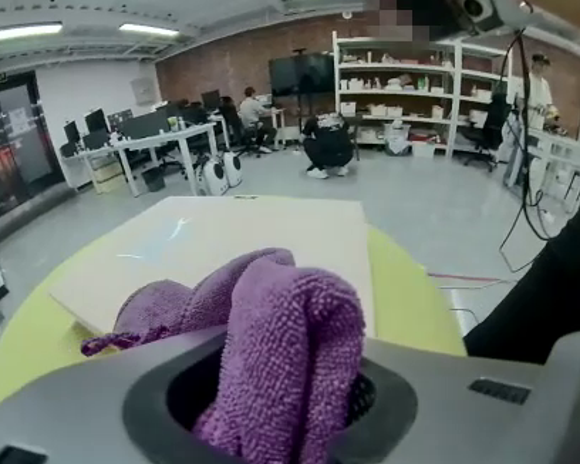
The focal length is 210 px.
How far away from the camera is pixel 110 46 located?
92.42 inches

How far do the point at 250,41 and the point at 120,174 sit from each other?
3487mm

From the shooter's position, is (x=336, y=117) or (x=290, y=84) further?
(x=290, y=84)

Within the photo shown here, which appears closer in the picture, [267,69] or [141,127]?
[141,127]

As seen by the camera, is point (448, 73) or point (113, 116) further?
point (448, 73)

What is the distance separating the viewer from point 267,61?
3.370 m

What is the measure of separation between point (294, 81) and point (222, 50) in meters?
1.855

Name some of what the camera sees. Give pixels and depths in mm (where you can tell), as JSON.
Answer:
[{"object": "board", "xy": [246, 236]}, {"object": "cloth", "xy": [283, 352], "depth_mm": 52}]

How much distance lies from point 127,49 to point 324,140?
456.0 cm

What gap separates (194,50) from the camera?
3.438m

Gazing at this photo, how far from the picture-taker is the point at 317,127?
2.090 metres

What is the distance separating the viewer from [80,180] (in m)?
2.919

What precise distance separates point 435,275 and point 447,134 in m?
3.170

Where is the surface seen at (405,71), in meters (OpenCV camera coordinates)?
(1.952, -2.556, 2.744)

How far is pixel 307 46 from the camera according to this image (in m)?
3.067

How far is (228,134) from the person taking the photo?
13.026 ft

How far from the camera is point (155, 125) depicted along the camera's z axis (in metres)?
1.757

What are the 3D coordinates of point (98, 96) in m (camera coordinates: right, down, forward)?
(-3.807, -2.713, 2.798)
